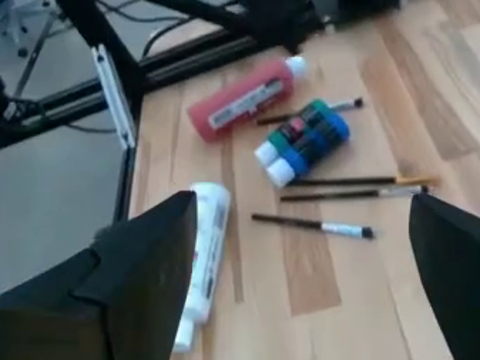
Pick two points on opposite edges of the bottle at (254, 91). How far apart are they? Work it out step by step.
Actual size ≈ 16.2 cm
Edges: (196, 126), (305, 62)
Size in pixels = √((305 - 196)² + (126 - 62)²) = 126 px
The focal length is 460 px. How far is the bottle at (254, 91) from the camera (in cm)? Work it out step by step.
Distance from the camera = focal length · actual size / size in pixels = 460 · 16.2 / 126 = 59.1 cm
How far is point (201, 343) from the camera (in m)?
0.42
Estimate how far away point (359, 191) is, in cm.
47.0
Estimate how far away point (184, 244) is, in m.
0.09
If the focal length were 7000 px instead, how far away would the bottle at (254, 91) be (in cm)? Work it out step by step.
Distance from the camera = focal length · actual size / size in pixels = 7000 · 16.2 / 126 = 900.0 cm
